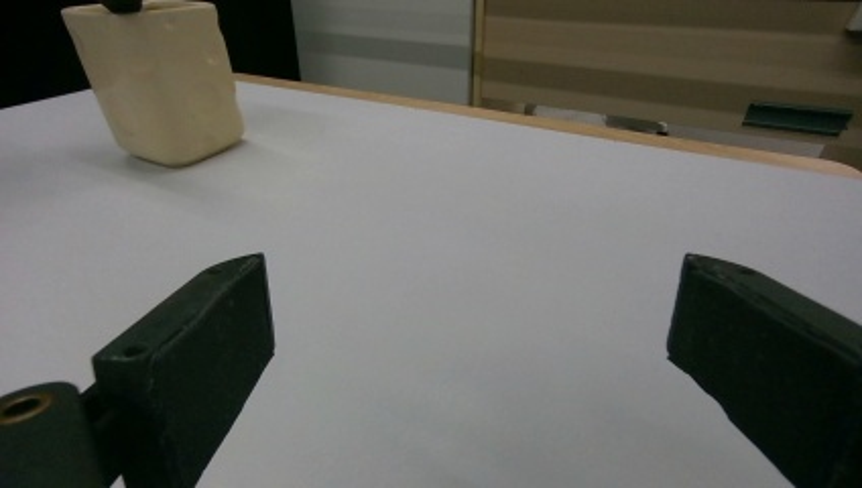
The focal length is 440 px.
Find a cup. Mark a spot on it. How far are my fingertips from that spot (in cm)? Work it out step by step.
Where the fingertips would meet: at (465, 269), depth ≈ 11.2 cm
Cup: at (157, 86), depth ≈ 31.1 cm
Forward = object depth − fingertip depth = 31.1 − 11.2 = 19.9 cm
Right of the fingertips ≈ -20.2 cm
Down from the fingertips ≈ -11.8 cm
Distance = √(forward² + right² + down²) = √(19.9² + (-20.2)² + (-11.8)²) = 30.7 cm
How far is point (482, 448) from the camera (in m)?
0.151
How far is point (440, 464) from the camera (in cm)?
14.7
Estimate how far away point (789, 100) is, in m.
1.146
